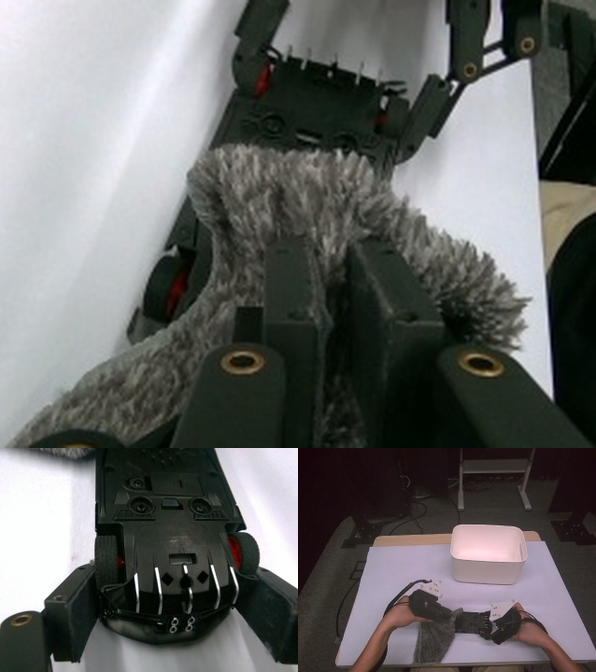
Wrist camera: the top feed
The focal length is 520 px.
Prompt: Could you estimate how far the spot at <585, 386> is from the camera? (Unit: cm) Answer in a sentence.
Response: From where the picture was taken, the spot at <585, 386> is about 28.7 cm away.

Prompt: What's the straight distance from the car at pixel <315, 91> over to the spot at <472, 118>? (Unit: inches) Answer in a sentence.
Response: The real-world distance between the car at pixel <315, 91> and the spot at <472, 118> is approximately 3.7 in.

